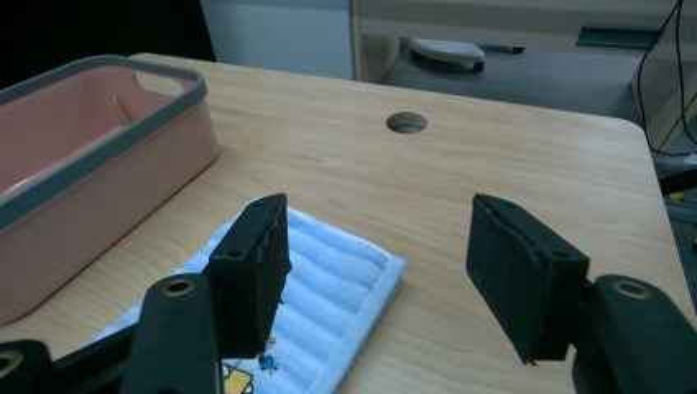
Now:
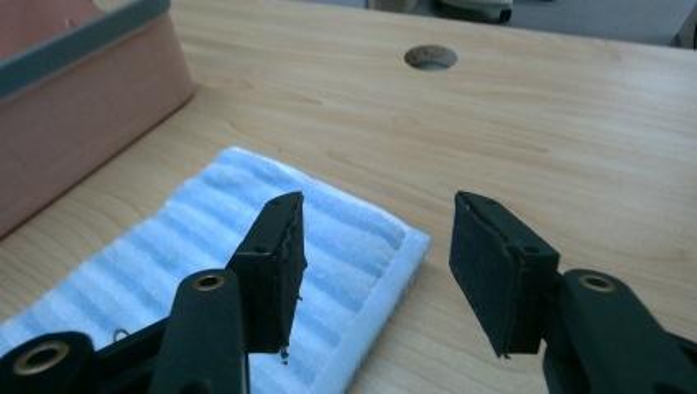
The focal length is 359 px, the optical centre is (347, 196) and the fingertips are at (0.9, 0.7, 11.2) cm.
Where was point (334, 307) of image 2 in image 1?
[339, 311]
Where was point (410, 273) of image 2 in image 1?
[392, 287]
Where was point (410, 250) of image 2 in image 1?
[391, 270]
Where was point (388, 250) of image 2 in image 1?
[377, 271]
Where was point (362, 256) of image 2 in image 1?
[358, 276]
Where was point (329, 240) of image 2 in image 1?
[334, 266]
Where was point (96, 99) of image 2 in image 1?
[153, 163]
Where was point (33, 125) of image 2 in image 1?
[112, 185]
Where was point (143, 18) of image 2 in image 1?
[190, 104]
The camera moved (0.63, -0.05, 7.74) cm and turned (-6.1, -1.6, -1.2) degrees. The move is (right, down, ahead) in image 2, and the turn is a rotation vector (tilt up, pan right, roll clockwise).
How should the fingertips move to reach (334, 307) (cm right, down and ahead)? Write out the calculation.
Match in image 1: (339, 311)
Lens distortion: small
Corrected for the turn = (339, 311) rotated by (6.1, 1.6, 1.2) degrees = (347, 270)
Shift in y = 270 - 307 = -37 px
Pixels from centre = 270 - 196 = 74 px
Depth = (focal length * move down - pixels from centre * move ahead) / shift = (359 * (-0.05) - 74 * 7.74) / (-37) = (-17.95 - 572.76) / (-37) = -590.71 / (-37) = 16.0 cm
Right of the camera = (x - centre x) * depth / focal length = (334 - 347) * 16.0 / 359 = -0.6 cm
Down from the camera = (y - centre y) * depth / focal length = (307 - 196) * 16.0 / 359 = 4.9 cm
Offset = (right, down, depth) - fingertips = (-0.6, 4.9, 16.0) - (0.9, 0.7, 11.2) = (-1.5, 4.2, 4.8) cm
Would closing now pinch that exact spot? no
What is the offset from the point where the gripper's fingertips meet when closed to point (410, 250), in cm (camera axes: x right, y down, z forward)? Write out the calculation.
Match in image 1: (391, 270)
Lens distortion: small
Corrected for the turn = (391, 270) rotated by (6.1, 1.6, 1.2) degrees = (399, 232)
Shift in y = 232 - 250 = -18 px
Pixels from centre = 232 - 196 = 36 px
Depth = (focal length * move down - pixels from centre * move ahead) / shift = (359 * (-0.05) - 36 * 7.74) / (-18) = (-17.95 - 278.64) / (-18) = -296.59 / (-18) = 16.5 cm
Right of the camera = (x - centre x) * depth / focal length = (410 - 347) * 16.5 / 359 = 2.9 cm
Down from the camera = (y - centre y) * depth / focal length = (250 - 196) * 16.5 / 359 = 2.5 cm
Offset = (right, down, depth) - fingertips = (2.9, 2.5, 16.5) - (0.9, 0.7, 11.2) = (2.0, 1.8, 5.3) cm
Would closing now pinch that exact spot? no
